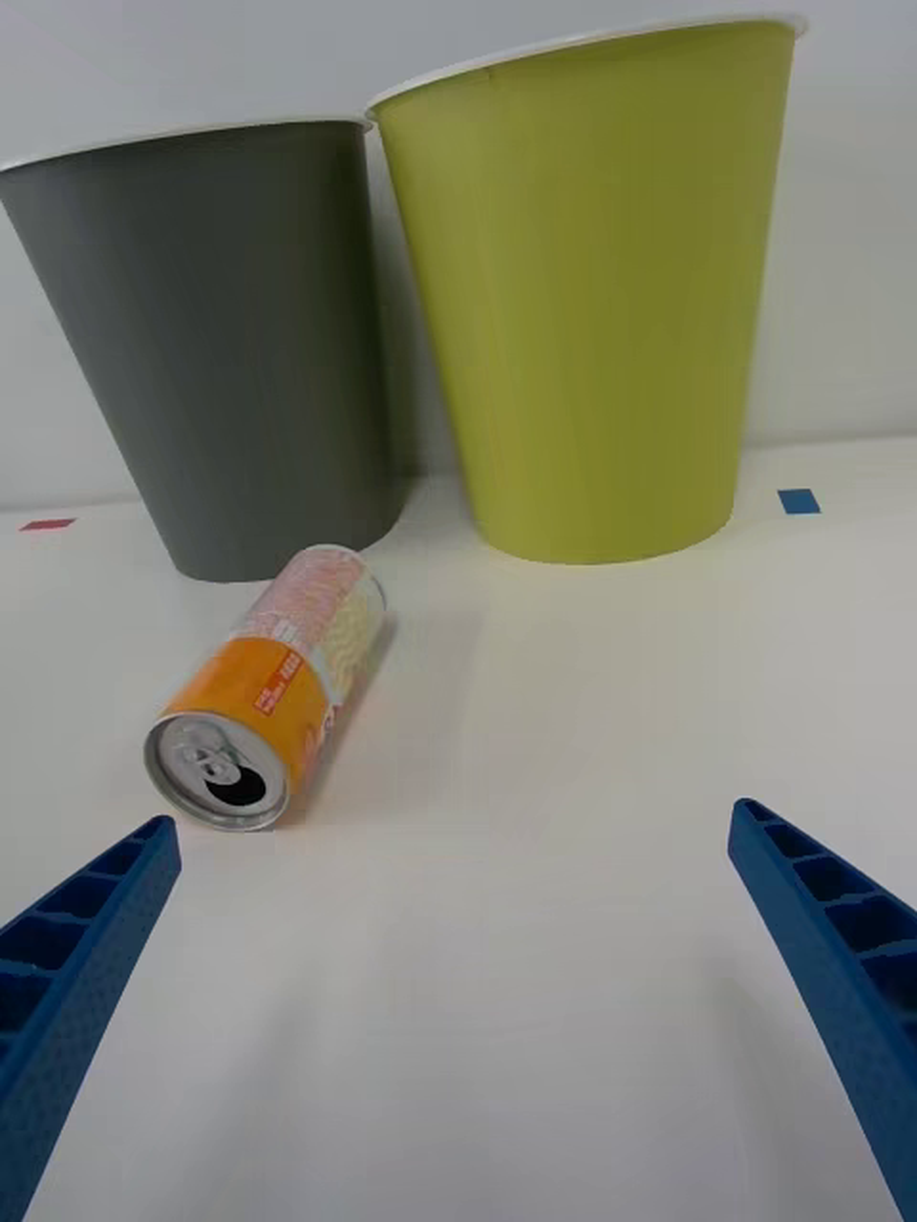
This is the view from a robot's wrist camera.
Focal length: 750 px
[request] How wide does the slim pale pink can measure? A rough figure will do.
[reply] 2 inches
[request] Straight-line distance, the light green bin at pixel (595, 293) to the gray bin at pixel (230, 346)? A rough figure will do.
[reply] 7 inches
[request] Of the gray bin at pixel (230, 346) and the slim pale pink can, which is a longer way from the camera?
[reply] the gray bin
